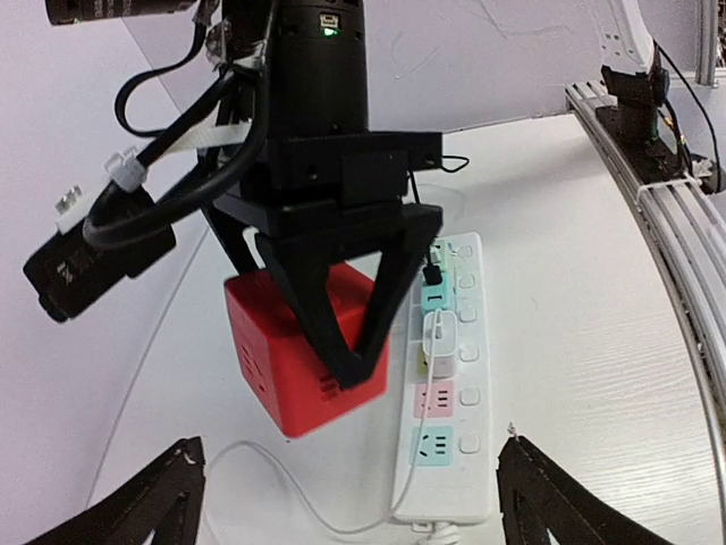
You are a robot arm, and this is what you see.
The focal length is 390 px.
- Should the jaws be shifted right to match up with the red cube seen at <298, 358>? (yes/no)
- No
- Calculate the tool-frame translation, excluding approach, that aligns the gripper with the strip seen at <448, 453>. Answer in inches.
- You'd move 3.0 inches right and 6.5 inches down.
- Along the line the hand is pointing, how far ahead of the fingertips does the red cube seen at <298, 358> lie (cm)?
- Looks like 5.6 centimetres.
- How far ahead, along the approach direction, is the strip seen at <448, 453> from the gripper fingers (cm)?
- Looks like 12.4 centimetres.
